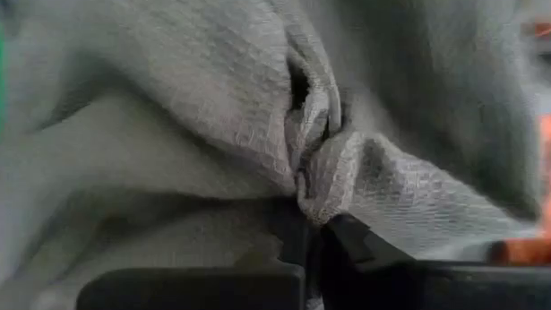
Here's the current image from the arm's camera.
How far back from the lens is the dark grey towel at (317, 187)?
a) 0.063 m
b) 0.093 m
b
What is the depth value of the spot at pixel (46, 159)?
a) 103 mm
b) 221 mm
a
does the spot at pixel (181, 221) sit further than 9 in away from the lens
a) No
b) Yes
a
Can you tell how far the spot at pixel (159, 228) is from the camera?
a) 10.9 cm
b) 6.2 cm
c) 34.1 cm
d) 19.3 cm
a
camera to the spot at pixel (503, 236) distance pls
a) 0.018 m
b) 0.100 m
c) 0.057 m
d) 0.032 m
b
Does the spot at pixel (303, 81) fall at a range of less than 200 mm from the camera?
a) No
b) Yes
b
